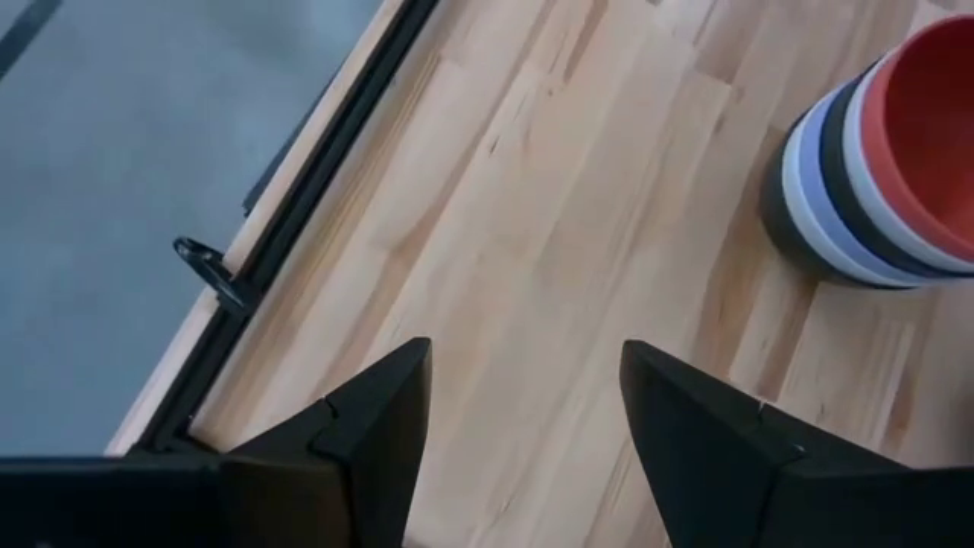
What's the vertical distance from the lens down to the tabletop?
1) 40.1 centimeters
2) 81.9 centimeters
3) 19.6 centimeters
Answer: 1)
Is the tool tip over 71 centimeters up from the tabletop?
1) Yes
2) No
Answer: 2)
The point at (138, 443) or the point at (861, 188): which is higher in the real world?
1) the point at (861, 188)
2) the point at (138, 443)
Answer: 1)
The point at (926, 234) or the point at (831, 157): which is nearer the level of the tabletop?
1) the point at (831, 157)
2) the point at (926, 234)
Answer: 1)
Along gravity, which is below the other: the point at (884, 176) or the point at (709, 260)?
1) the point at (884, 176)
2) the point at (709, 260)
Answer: 2)
